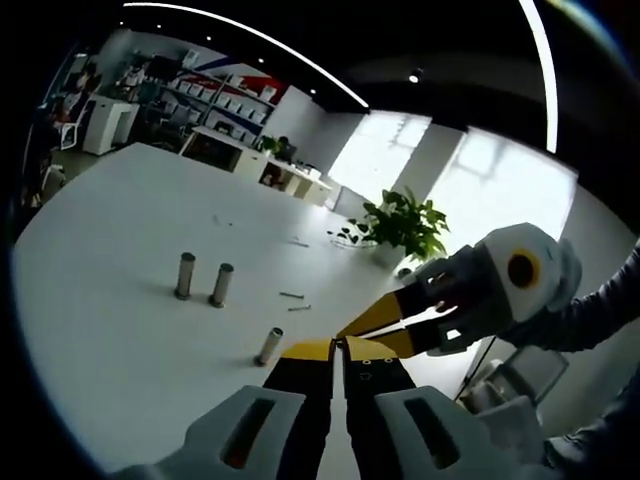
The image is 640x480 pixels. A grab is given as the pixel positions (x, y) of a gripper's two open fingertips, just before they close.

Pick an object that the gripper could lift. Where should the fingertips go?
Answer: [[247, 338], [289, 355]]

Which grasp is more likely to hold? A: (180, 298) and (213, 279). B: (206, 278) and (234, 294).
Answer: B

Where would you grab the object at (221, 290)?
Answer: [[207, 279], [235, 290]]

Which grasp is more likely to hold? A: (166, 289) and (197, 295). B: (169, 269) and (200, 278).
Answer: B

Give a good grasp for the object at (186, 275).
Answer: [[170, 272], [199, 279]]

